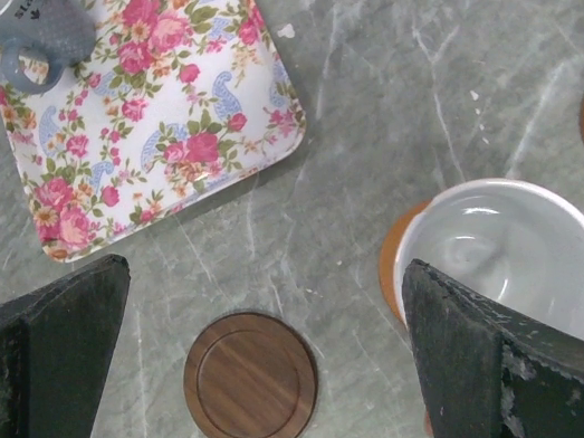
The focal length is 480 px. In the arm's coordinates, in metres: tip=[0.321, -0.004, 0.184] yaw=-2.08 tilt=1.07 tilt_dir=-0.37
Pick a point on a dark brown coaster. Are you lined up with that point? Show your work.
Dark brown coaster: at (249, 364)
Spot straight below the gripper: (339, 279)
Offset right in the image ≈ -0.059 m
Offset up in the image ≈ -0.056 m
Image right, in the arm's axes = (cos(yaw), sin(yaw)) = (cos(-2.08), sin(-2.08)) = (-0.487, -0.873)
Image up, in the arm's axes = (-sin(yaw), cos(yaw)) = (0.873, -0.487)
Move = offset right × image right + offset up × image up = -0.059 × (-0.487, -0.873) + (-0.056) × (0.873, -0.487) = (-0.020, 0.079) m
Goal = tip + move = (0.321, -0.004) + (-0.020, 0.079) = (0.301, 0.075) m
Distance to move = √((-0.020)² + 0.079²) = 0.081 m
Lined up (within 0.02 m)? 0.081 ≥ 0.02, so no
